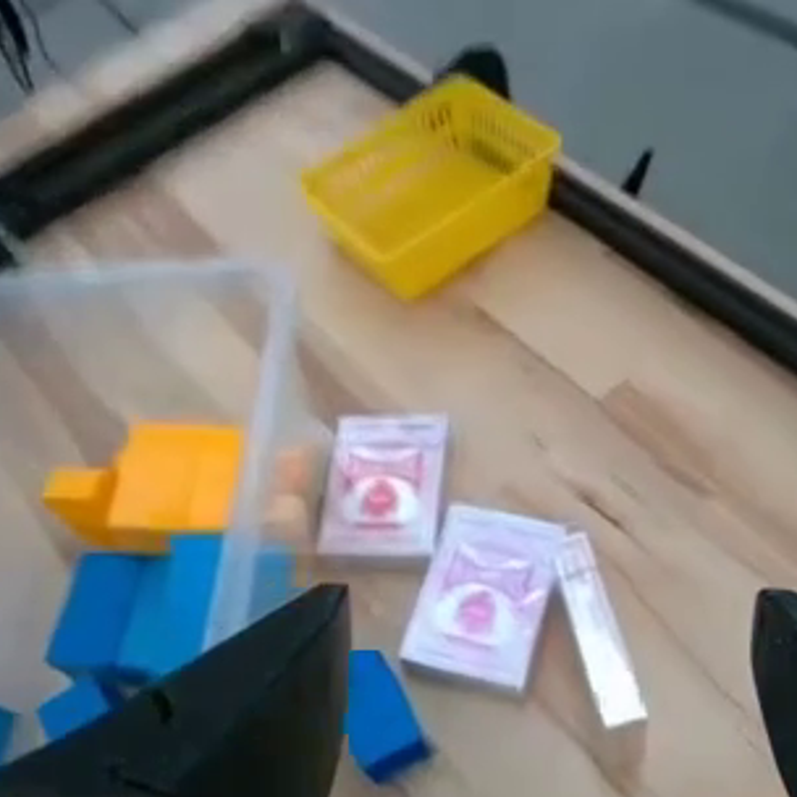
If a pointer moved straight across the picture from left to right, would it pass the pink-white card at x=478, y=617 before the blue brick at x=93, y=620?
=> No
Suppose the pink-white card at x=478, y=617 and the blue brick at x=93, y=620 swapped positions. From the camera's view, which side of the pink-white card at x=478, y=617 would the blue brick at x=93, y=620 sit on, right or left?
=> Right
